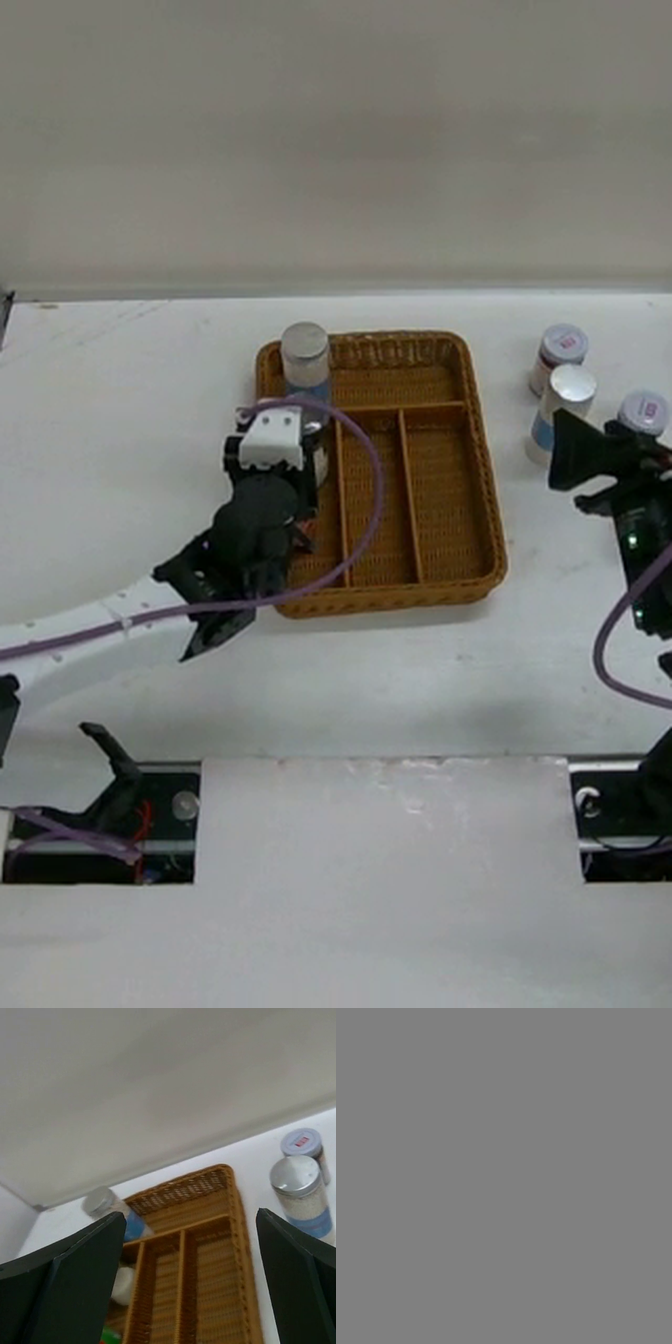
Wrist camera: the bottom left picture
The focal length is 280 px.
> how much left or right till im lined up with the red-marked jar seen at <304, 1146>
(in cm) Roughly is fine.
right by 17 cm
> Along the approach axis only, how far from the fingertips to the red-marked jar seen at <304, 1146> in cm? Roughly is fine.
23 cm
